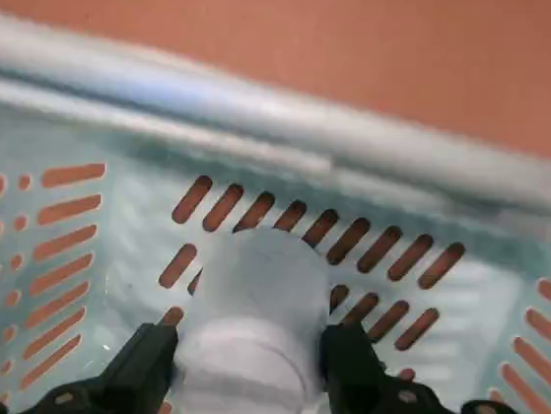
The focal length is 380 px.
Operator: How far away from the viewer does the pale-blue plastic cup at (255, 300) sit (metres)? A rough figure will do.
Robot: 0.13 m
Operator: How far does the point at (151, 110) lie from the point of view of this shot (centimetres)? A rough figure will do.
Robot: 6 cm
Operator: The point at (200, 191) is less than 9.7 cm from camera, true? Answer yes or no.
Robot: no
